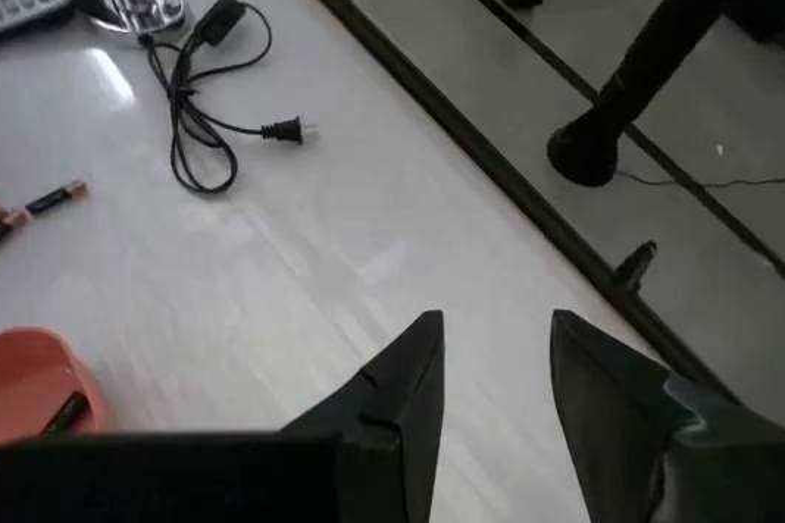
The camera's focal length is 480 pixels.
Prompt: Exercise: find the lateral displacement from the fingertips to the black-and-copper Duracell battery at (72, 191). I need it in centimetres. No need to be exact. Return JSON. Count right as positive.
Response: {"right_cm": -33}

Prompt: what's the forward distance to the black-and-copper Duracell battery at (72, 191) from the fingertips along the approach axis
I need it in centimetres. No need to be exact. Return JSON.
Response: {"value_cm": 29}

